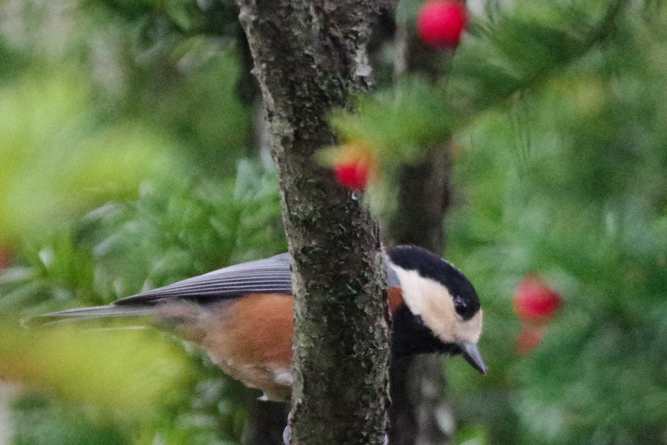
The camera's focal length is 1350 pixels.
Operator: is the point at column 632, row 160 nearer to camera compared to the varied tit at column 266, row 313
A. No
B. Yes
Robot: B
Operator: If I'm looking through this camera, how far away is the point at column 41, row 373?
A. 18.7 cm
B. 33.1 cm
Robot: A
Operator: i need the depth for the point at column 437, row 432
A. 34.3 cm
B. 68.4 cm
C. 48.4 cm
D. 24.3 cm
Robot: A
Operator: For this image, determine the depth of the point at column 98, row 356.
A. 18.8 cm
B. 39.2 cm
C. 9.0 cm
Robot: A
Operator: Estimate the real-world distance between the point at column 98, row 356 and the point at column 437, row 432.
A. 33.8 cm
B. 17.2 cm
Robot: B
